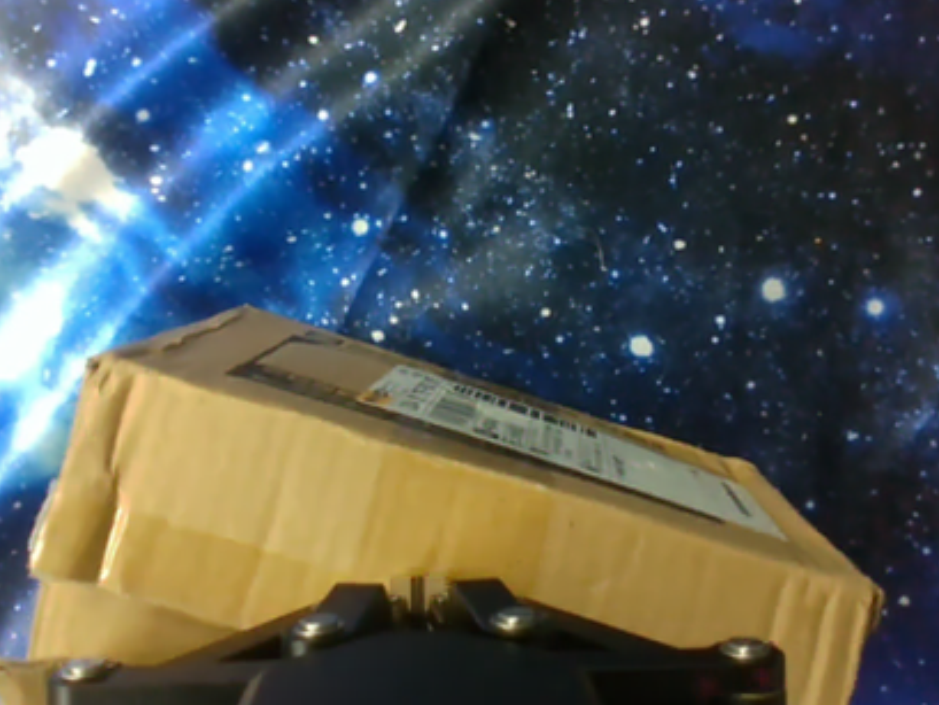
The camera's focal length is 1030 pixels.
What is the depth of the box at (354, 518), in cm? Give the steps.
Actual span ≈ 21.6 cm
Endpoints: (41, 517), (805, 521)
Span in pixels = √((805 - 41)² + (521 - 517)²) = 764 px
Depth = focal length × actual span / span in pixels = 1030 × 21.6 / 764 = 29.1 cm
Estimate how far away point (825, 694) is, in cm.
26.1
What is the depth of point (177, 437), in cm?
26.8
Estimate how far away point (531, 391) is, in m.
0.40
